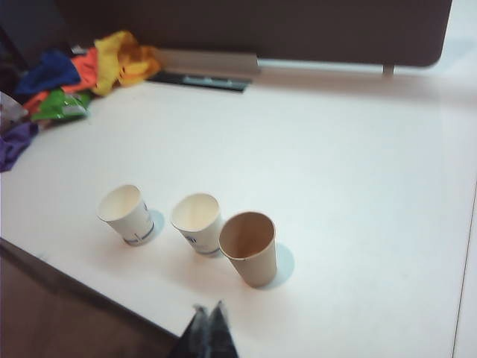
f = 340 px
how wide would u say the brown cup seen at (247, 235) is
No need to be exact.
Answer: The width of the brown cup seen at (247, 235) is 69 mm.
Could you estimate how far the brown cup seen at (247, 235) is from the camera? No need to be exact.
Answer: The camera is separated from the brown cup seen at (247, 235) by 488 mm.
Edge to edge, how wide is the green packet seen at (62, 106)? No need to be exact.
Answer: Measured across, the green packet seen at (62, 106) comes to 84 mm.
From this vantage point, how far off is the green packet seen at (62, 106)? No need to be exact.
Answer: The camera is separated from the green packet seen at (62, 106) by 905 mm.
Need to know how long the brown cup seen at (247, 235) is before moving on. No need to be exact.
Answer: The longest visible dimension of the brown cup seen at (247, 235) is 98 mm.
